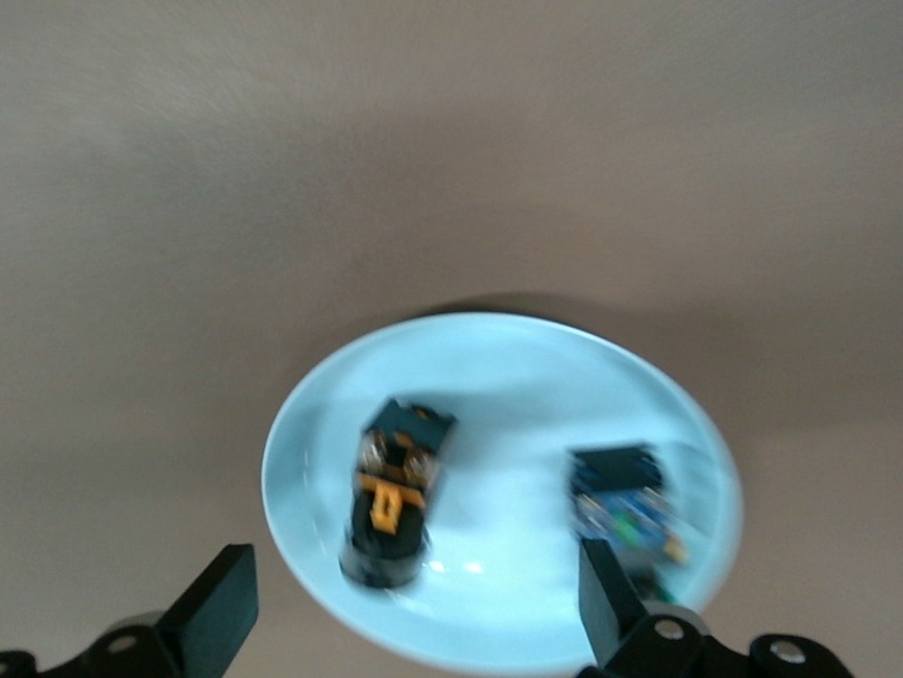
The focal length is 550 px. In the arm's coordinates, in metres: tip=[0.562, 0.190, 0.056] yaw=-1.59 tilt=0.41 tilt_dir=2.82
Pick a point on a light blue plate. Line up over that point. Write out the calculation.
Light blue plate: pixel (494, 373)
Spot straight below the gripper: (440, 470)
Gap right in the picture ≈ 0.017 m
Gap up in the picture ≈ 0.027 m
Picture right, in the arm's axes = (cos(yaw), sin(yaw)) = (cos(-1.59), sin(-1.59)) = (-0.019, -1.000)
Picture up, in the arm's axes = (-sin(yaw), cos(yaw)) = (1.000, -0.019)
Move = gap right × picture right + gap up × picture up = 0.017 × (-0.019, -1.000) + 0.027 × (1.000, -0.019) = (0.027, -0.018) m
Target = tip + move = (0.562, 0.190) + (0.027, -0.018) = (0.589, 0.172) m
Distance to move = √(0.027² + (-0.018)²) = 0.032 m
Already lined up (within 0.02 m)? 0.032 ≥ 0.02, so no
